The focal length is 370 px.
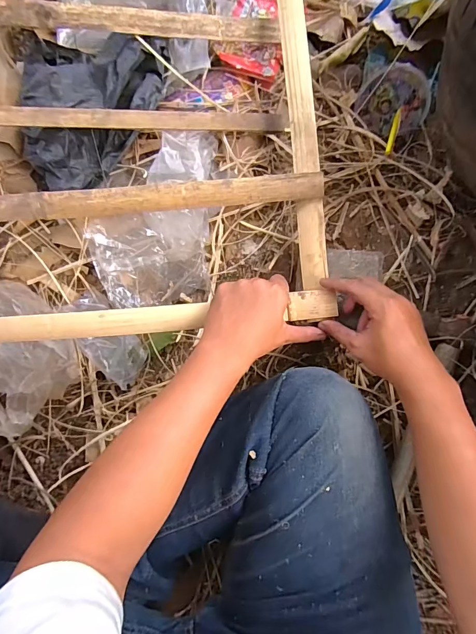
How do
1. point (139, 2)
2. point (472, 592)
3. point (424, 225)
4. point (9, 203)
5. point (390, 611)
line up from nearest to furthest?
point (472, 592), point (390, 611), point (9, 203), point (424, 225), point (139, 2)

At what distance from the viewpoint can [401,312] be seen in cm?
36.9

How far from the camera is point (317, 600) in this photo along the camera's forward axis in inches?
13.96

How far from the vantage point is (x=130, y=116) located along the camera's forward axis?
47.4 cm

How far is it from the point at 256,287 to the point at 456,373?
281mm

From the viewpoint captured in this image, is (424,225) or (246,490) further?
(424,225)

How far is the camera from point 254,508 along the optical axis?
0.386m

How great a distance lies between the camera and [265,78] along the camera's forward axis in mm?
531

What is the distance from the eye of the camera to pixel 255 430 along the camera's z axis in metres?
0.385

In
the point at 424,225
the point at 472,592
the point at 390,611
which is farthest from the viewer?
the point at 424,225

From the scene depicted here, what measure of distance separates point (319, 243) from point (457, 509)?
0.294m

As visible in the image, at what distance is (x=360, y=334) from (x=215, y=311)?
0.503ft

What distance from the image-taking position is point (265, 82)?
20.96 inches

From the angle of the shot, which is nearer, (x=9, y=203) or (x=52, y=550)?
(x=52, y=550)

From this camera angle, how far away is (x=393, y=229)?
1.662 feet

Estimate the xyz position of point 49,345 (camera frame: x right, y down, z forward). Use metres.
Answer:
(-0.249, 0.037, 0.494)

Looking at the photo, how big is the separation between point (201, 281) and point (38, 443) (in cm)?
33.6

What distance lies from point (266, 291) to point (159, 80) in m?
0.353

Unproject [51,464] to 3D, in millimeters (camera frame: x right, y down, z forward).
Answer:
(-275, 218, 550)

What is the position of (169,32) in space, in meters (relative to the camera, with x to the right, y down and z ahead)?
(-0.092, -0.383, 0.501)

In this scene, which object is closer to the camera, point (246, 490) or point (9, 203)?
point (246, 490)

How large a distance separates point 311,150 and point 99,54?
34.5 centimetres

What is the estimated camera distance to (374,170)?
51.1cm
